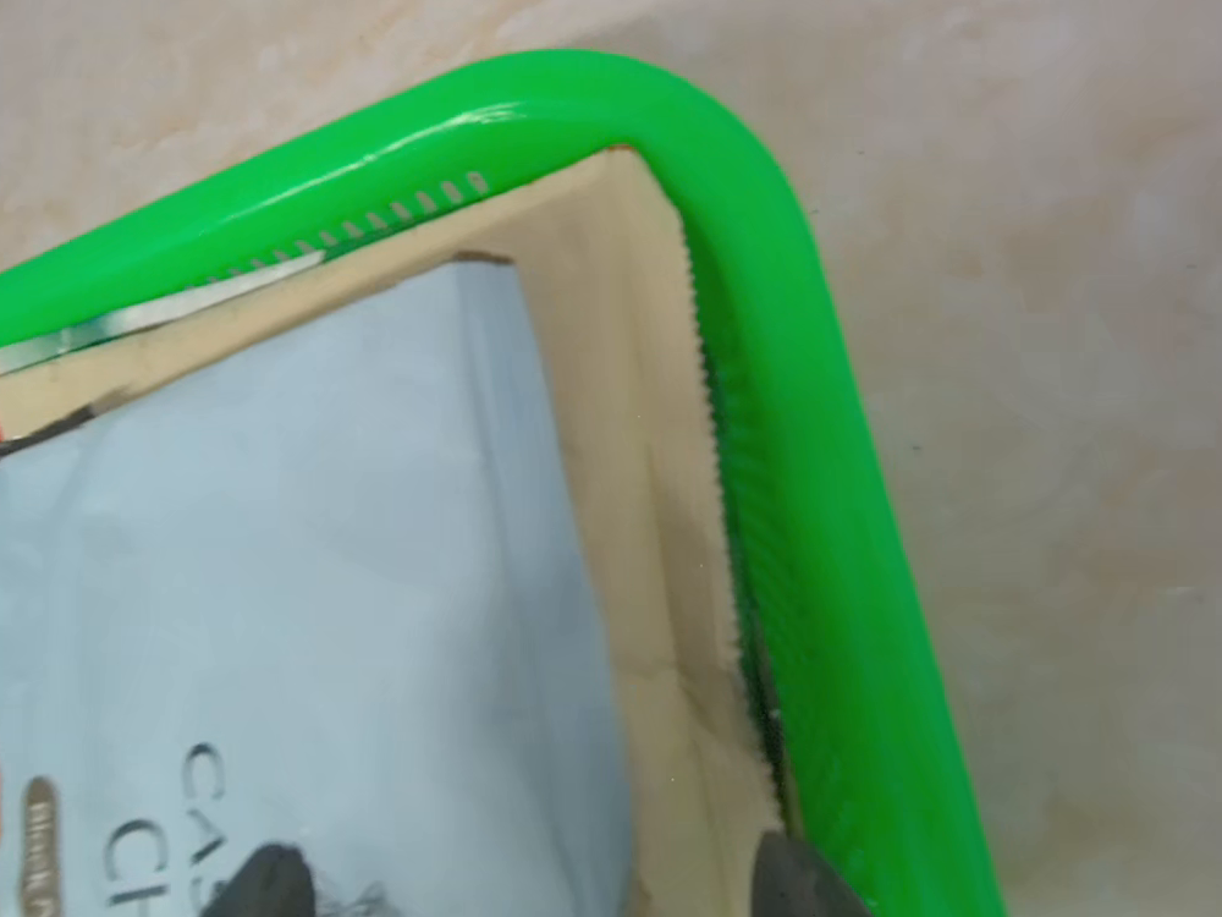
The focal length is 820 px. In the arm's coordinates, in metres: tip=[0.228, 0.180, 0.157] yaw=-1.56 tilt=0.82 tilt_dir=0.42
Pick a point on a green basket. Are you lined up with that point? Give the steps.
Green basket: at (506, 120)
Spot straight below the gripper: (646, 794)
Offset right in the picture ≈ -0.031 m
Offset up in the picture ≈ 0.127 m
Picture right, in the arm's axes = (cos(yaw), sin(yaw)) = (cos(-1.56), sin(-1.56)) = (0.011, -1.000)
Picture up, in the arm's axes = (-sin(yaw), cos(yaw)) = (1.000, 0.011)
Move = offset right × picture right + offset up × picture up = -0.031 × (0.011, -1.000) + 0.127 × (1.000, 0.011) = (0.127, 0.032) m
Target = tip + move = (0.228, 0.180) + (0.127, 0.032) = (0.355, 0.212) m
Length of the move = √(0.127² + 0.032²) = 0.131 m
Lined up (within 0.02 m)? 0.131 ≥ 0.02, so no
